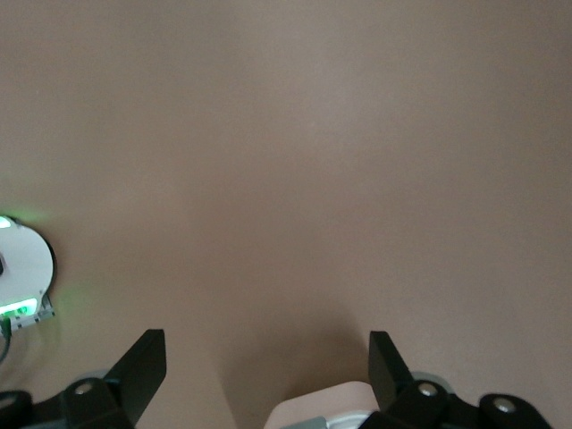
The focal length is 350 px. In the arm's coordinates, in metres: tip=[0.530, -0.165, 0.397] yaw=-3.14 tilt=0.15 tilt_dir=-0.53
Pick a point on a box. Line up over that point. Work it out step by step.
Box: pixel (322, 403)
Going straight down, the gripper lands at: (315, 253)
Gap right in the picture ≈ 0.011 m
Gap up in the picture ≈ -0.207 m
Picture right, in the arm's axes = (cos(yaw), sin(yaw)) = (cos(-3.14), sin(-3.14)) = (-1.000, -0.002)
Picture up, in the arm's axes = (-sin(yaw), cos(yaw)) = (0.002, -1.000)
Move = gap right * picture right + gap up * picture up = 0.011 * (-1.000, -0.002) + (-0.207) * (0.002, -1.000) = (-0.011, 0.207) m
New position = tip + move = (0.530, -0.165) + (-0.011, 0.207) = (0.519, 0.042) m
Length of the move = sqrt((-0.011)^2 + 0.207^2) = 0.207 m
Lined up before moving (within 0.02 m)? 0.207 >= 0.02, so no
